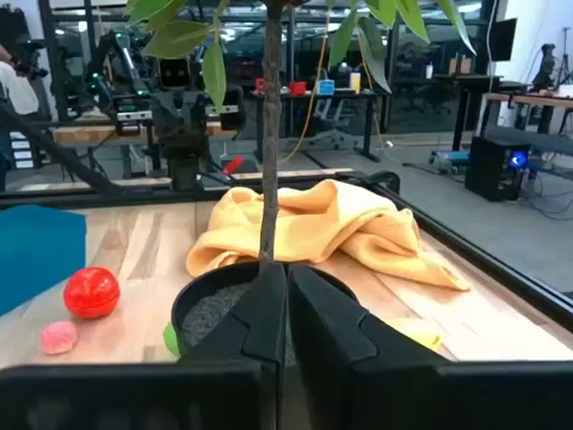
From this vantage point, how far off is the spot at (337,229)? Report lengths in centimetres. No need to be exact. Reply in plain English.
Looking through the camera, the spot at (337,229) is about 50 cm away.
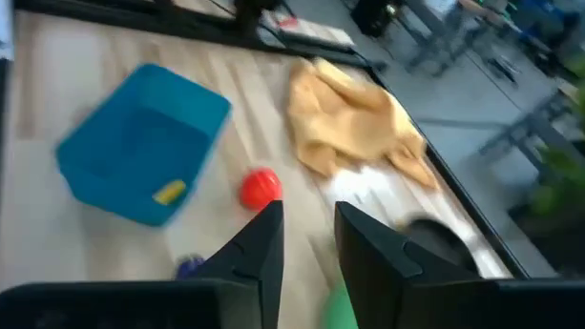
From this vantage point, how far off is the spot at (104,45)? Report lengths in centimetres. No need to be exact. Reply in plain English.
Looking through the camera, the spot at (104,45) is about 48 cm away.
